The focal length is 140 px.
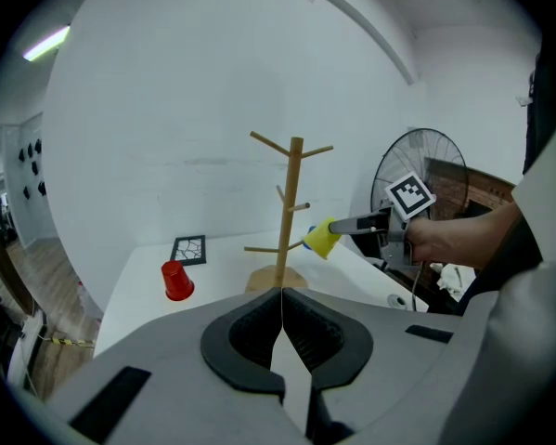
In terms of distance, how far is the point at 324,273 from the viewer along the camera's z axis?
0.413 meters

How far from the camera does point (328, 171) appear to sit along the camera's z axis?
0.653m

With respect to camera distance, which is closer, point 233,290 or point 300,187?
point 233,290

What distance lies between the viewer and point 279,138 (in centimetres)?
48.9

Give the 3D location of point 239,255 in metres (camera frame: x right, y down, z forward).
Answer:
(-0.129, 0.111, 0.449)

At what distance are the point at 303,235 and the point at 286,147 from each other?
387mm

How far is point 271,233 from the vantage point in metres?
0.614

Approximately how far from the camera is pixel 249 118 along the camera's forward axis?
1.351 feet

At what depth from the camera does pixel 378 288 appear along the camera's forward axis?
0.355m

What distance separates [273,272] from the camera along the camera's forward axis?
0.381 meters

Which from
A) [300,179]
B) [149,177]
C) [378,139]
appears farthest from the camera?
[378,139]

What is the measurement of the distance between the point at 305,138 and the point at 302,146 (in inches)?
15.80

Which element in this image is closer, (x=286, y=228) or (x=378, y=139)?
(x=286, y=228)

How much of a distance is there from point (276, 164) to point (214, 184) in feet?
0.798

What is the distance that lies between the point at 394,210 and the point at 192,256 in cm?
51.7

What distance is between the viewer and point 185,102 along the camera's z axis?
0.996ft

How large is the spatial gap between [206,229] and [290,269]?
34.5 cm

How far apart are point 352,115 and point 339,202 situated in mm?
495

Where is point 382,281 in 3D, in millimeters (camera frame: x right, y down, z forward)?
(345, 195, 381)

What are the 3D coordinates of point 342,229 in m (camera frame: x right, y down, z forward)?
(0.121, 0.014, 0.248)

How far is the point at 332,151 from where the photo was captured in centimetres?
62.0

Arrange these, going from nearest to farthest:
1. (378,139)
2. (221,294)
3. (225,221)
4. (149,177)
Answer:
1. (221,294)
2. (149,177)
3. (225,221)
4. (378,139)

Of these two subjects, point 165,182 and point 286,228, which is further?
point 165,182
